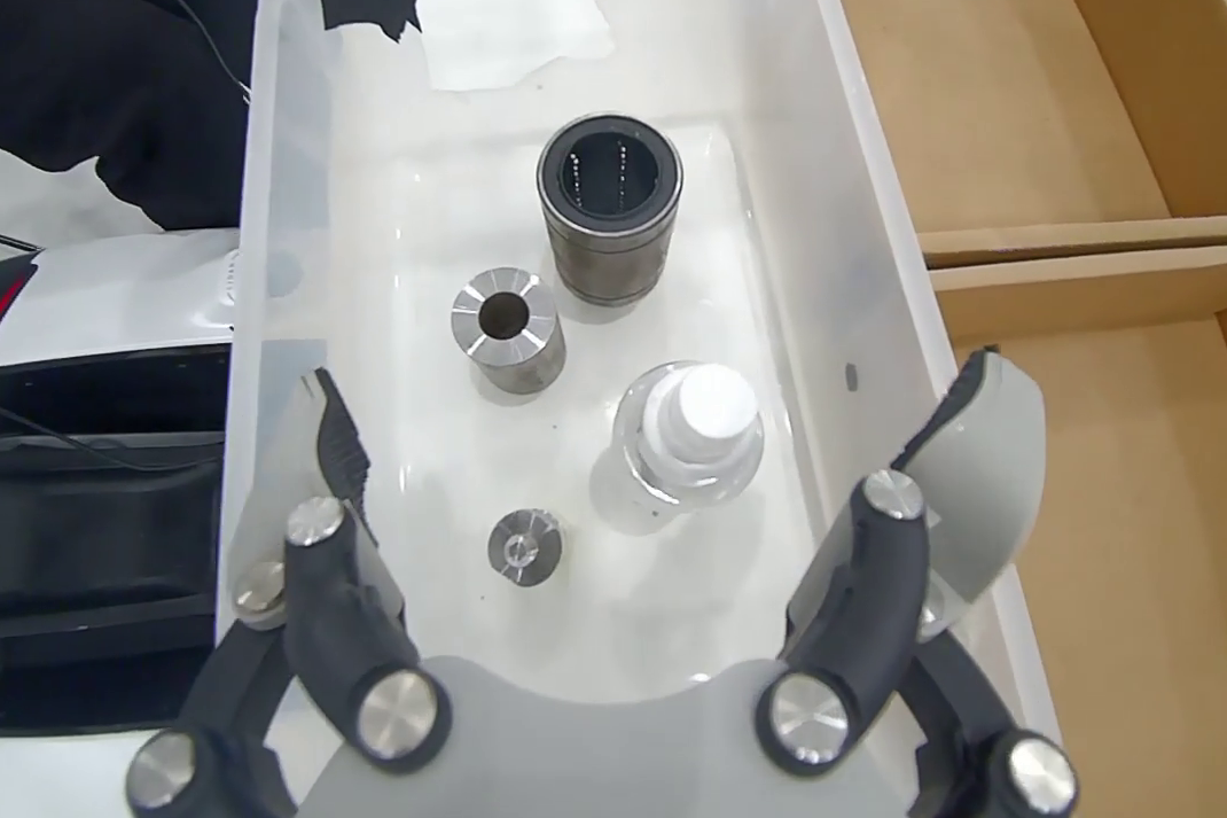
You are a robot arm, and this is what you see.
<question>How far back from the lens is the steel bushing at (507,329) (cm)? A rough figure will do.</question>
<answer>The depth is 21cm.</answer>
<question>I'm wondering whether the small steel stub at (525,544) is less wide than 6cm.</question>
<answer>Yep.</answer>
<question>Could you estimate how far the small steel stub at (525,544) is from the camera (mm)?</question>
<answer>It's about 181mm away.</answer>
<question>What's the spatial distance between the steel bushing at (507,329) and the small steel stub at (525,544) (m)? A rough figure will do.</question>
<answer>I get 0.08m.</answer>
